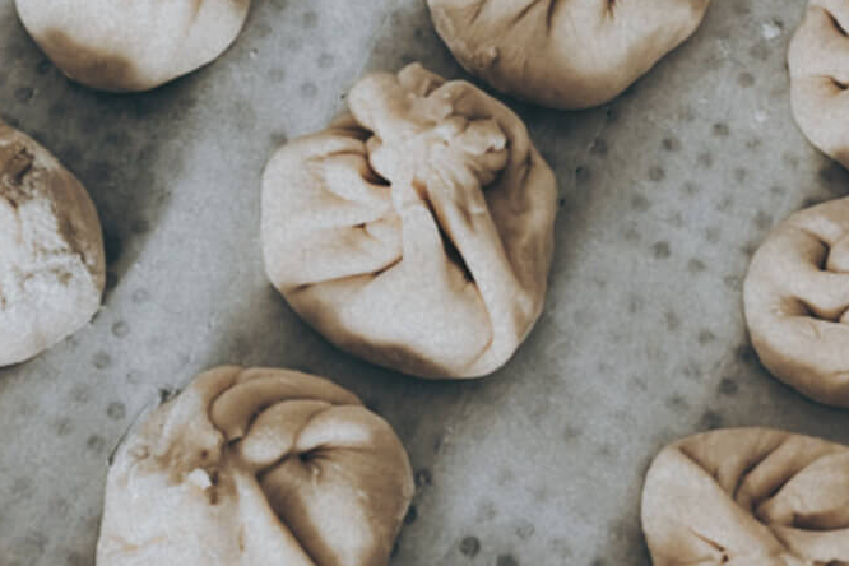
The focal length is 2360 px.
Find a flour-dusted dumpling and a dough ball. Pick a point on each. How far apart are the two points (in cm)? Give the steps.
Flour-dusted dumpling: pixel (254, 519), depth ~ 44.6 cm
Dough ball: pixel (414, 226), depth ~ 47.2 cm
Difference across the image ~ 6.3 cm
Depth difference = 47.2 - 44.6 = 2.6 cm
Straight-line distance = sqrt(difference across the image**2 + depth difference**2) = sqrt(6.3**2 + 2.6**2) = 6.8 cm
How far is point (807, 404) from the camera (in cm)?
48.2
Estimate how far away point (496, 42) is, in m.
0.500
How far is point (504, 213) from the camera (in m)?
0.481
